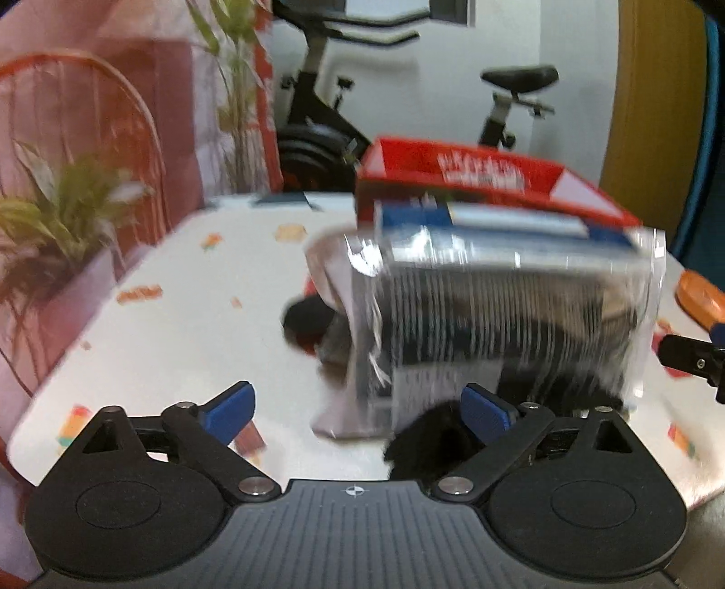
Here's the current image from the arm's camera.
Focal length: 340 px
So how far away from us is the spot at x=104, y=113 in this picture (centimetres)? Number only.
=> 25.8
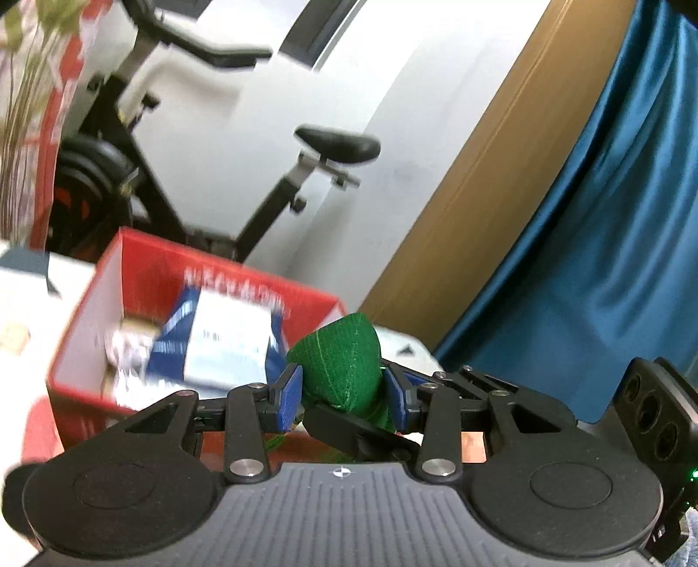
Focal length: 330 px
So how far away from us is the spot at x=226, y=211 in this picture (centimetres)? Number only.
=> 111.1
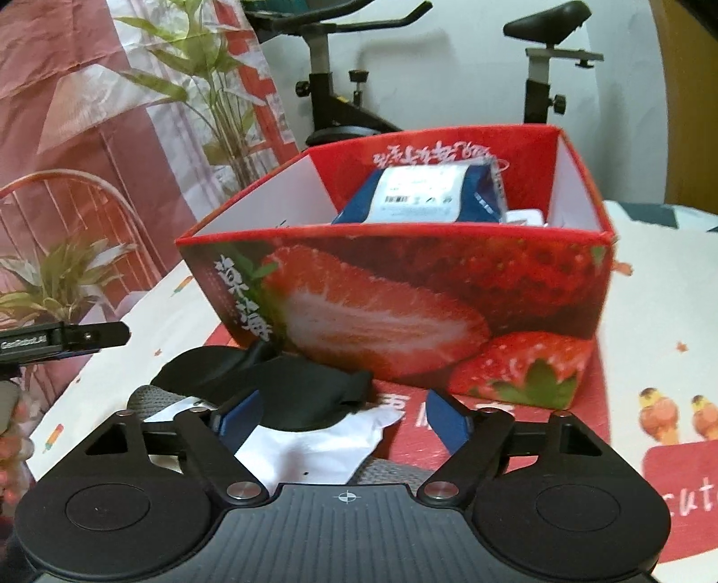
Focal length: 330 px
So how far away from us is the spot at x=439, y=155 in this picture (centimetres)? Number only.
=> 31.8
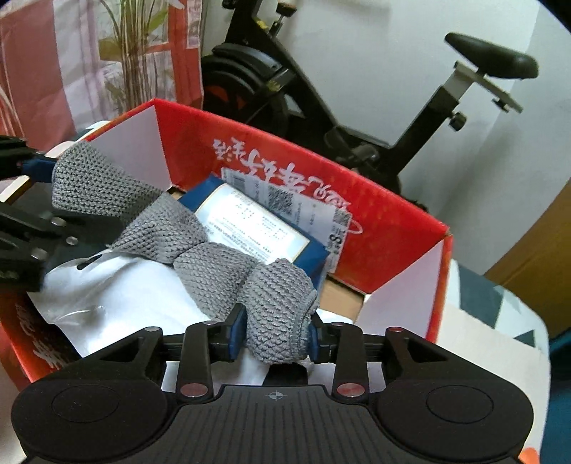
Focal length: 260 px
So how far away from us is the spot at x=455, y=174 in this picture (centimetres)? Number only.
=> 83.0
